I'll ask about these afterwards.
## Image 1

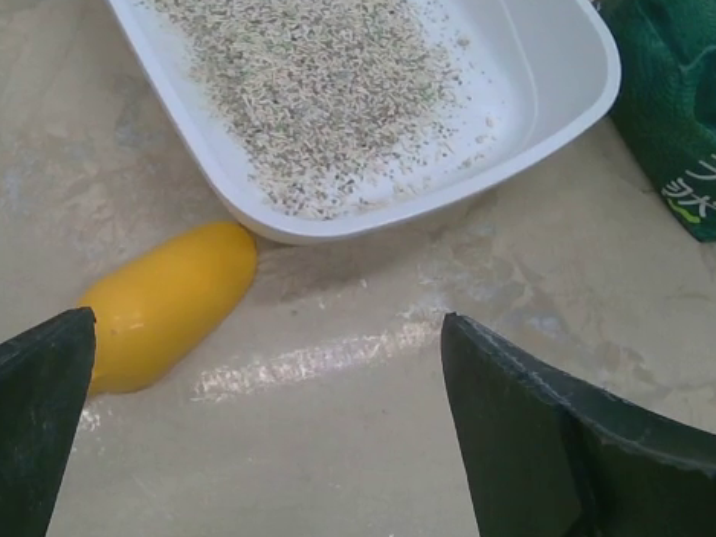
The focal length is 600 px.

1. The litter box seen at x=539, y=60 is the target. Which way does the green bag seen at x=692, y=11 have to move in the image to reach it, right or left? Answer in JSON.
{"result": "left"}
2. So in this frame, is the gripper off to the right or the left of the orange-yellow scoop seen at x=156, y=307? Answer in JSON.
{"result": "right"}
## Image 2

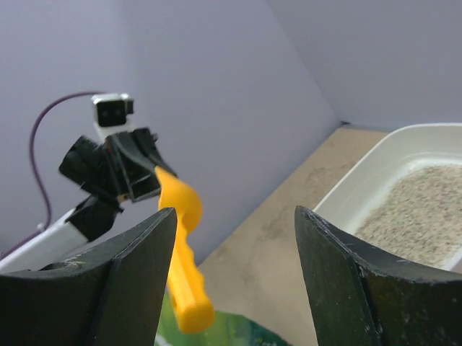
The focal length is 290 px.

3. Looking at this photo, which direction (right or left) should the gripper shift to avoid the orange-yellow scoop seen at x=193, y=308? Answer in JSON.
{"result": "right"}
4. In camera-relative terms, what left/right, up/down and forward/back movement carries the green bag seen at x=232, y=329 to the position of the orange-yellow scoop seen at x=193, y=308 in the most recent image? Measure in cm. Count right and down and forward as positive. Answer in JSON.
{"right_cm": -2.0, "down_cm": -12.6, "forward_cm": -21.0}
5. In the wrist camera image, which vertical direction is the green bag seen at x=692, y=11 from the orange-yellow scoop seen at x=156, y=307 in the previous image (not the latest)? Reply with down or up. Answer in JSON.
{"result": "up"}
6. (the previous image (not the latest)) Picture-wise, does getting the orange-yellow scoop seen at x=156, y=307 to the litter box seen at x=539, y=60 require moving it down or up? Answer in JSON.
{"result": "up"}
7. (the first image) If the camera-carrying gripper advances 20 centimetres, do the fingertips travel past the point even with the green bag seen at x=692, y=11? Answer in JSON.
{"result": false}
